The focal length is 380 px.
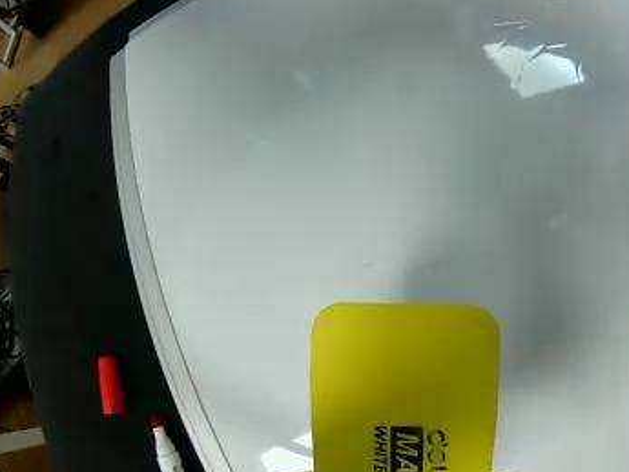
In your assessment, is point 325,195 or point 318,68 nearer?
point 325,195

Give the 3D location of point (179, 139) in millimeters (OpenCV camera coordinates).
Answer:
(-97, -70, 255)

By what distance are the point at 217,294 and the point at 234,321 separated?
0.019 meters

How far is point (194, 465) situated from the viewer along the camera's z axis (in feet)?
0.649

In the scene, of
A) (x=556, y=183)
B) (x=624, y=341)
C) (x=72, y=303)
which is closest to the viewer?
(x=624, y=341)

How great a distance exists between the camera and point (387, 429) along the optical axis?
0.260 ft

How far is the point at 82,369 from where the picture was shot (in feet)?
0.779

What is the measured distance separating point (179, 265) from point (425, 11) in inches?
9.39

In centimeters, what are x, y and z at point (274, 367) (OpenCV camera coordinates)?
(-2.3, 6.8, 19.6)

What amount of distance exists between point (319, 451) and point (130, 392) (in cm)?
19.4

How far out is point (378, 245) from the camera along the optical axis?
20.0 centimetres

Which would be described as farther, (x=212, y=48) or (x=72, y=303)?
(x=212, y=48)

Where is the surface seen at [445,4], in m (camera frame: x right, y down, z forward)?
(0.083, -0.179, 0.239)

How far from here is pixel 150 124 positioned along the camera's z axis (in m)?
0.269

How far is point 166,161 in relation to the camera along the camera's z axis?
25.3cm

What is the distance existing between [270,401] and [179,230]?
0.118 m

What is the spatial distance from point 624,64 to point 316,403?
0.986 ft

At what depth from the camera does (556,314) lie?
0.167 m

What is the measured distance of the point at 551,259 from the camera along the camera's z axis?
0.175 metres

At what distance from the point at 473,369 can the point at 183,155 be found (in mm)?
230

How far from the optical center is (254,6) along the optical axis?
0.282 m

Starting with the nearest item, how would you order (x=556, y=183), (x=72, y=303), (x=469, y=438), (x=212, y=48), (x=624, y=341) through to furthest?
(x=469, y=438) < (x=624, y=341) < (x=556, y=183) < (x=72, y=303) < (x=212, y=48)
